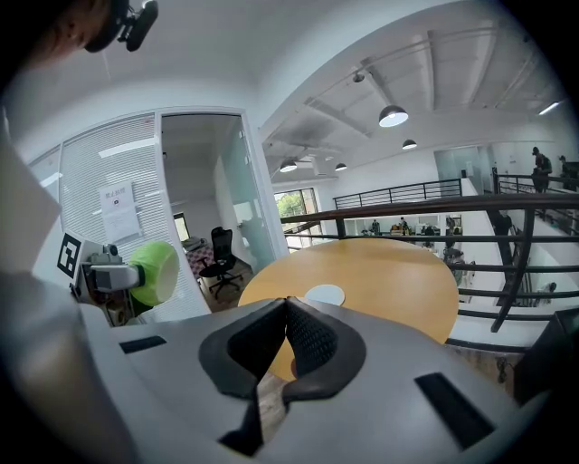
depth at the round wooden table at (398, 273) - 47 cm
the small white dish at (325, 295) depth (from camera) - 47 cm
more remote of the point at (224, 236) and the point at (360, 256) - The point at (224, 236)
farther from camera (the point at (251, 106) vs the point at (170, 283)) - The point at (251, 106)
lens-to-point at (304, 191) distance - 683 cm
depth reading for the point at (203, 290) - 232 cm
distance from camera to the point at (390, 176) - 521 cm
the round wooden table at (398, 273) distance from the small white dish at (325, 295) - 33 cm
